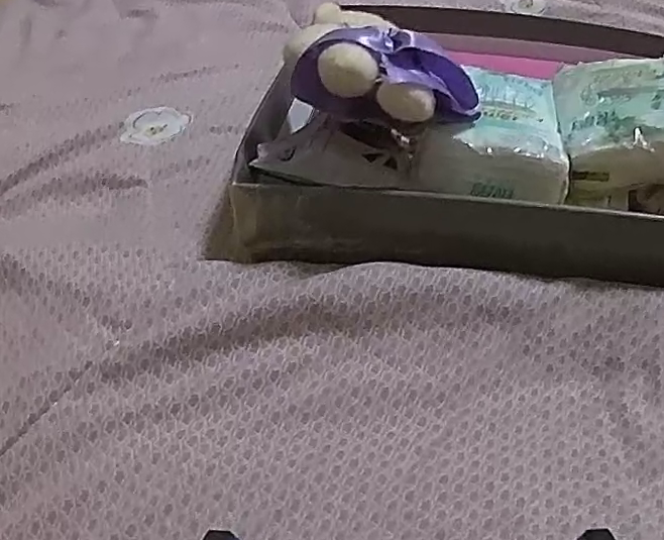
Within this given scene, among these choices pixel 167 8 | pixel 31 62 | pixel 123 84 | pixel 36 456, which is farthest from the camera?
pixel 167 8

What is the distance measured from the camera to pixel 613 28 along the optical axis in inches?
14.19

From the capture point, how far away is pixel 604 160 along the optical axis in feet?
0.67

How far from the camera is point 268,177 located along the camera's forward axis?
237 mm

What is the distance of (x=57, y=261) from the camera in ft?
0.72

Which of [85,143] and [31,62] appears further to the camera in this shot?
[31,62]

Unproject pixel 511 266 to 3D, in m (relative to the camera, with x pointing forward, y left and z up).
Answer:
(0.214, -0.063, 0.002)

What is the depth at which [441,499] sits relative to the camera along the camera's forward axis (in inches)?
6.40

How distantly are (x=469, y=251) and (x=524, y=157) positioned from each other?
38mm

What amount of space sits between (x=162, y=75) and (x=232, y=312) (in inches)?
8.82

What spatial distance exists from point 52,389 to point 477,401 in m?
0.14

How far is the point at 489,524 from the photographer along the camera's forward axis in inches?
6.10

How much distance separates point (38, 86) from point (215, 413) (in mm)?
292

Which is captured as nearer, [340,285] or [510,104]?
[340,285]

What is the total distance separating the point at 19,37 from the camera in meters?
0.43

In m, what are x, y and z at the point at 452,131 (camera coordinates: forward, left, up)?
(0.208, -0.040, 0.049)

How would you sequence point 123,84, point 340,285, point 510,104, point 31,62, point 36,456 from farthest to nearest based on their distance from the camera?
point 31,62, point 123,84, point 510,104, point 340,285, point 36,456

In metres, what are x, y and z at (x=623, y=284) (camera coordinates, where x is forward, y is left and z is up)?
(0.210, -0.106, -0.003)

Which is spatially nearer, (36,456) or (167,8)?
(36,456)

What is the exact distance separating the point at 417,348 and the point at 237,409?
0.06 metres

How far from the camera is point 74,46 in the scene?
16.04 inches

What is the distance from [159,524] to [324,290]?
0.294 ft

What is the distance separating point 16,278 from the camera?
21.5 centimetres
